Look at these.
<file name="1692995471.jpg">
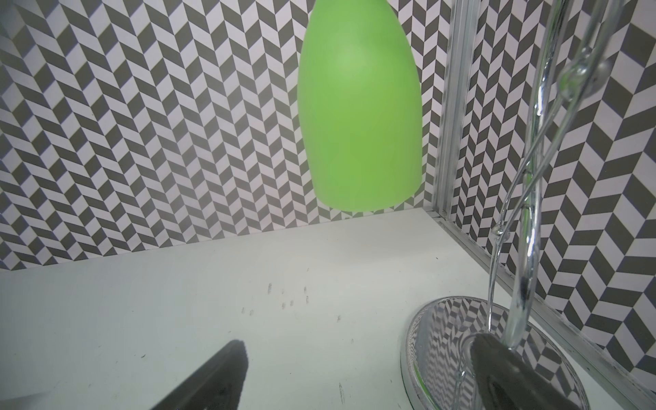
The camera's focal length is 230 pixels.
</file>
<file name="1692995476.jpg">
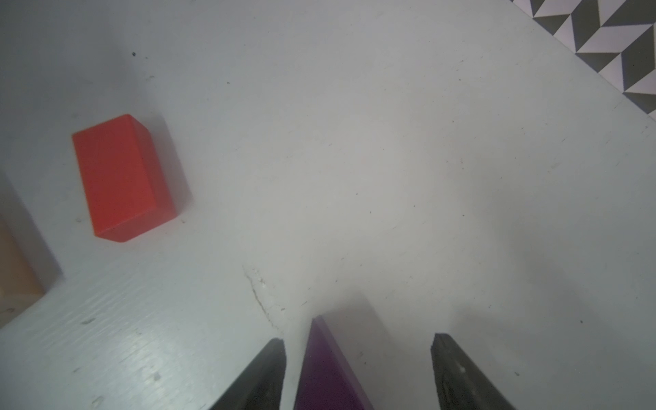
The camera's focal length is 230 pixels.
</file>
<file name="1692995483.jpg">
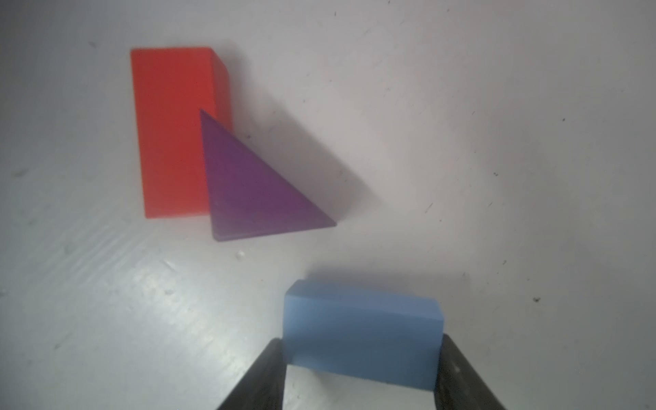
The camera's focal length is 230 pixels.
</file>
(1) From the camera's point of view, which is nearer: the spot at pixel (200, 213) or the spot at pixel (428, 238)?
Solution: spot at pixel (200, 213)
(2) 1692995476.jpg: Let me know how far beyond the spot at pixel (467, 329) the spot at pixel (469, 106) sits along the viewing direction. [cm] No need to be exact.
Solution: 5
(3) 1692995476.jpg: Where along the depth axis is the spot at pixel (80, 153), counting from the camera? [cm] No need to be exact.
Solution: 12
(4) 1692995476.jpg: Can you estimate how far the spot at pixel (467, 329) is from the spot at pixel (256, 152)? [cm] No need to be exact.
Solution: 15
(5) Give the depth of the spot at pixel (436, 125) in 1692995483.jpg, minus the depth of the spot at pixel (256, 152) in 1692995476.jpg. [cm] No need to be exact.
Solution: -3
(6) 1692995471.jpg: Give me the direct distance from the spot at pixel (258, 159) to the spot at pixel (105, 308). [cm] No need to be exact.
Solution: 31
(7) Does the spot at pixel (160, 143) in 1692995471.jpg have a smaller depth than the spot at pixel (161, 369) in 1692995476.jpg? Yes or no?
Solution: no
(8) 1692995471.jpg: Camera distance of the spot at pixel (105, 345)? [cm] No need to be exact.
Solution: 27
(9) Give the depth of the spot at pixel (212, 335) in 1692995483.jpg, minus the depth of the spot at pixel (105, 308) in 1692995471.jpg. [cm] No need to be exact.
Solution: -22
